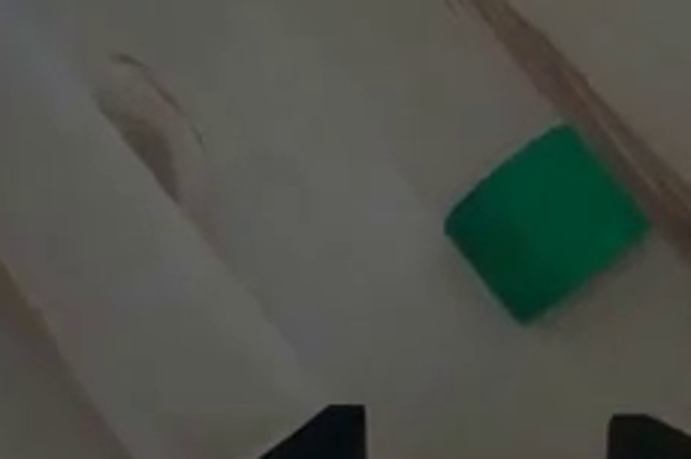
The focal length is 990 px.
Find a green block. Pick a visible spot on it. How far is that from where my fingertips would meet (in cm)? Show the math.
Where the fingertips would meet: at (498, 444), depth: about 10.9 cm
Green block: at (547, 224), depth: about 21.5 cm
Ahead = object depth - fingertip depth = 21.5 - 10.9 = 10.6 cm
Right of the fingertips: about 2.1 cm
Down from the fingertips: about -3.0 cm
Distance = sqrt(ahead^2 + right^2 + down^2) = sqrt(10.6^2 + 2.1^2 + (-3.0)^2) = 11.2 cm
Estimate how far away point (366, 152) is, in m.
0.238
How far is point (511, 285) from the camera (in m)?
0.219
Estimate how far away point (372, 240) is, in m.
0.236
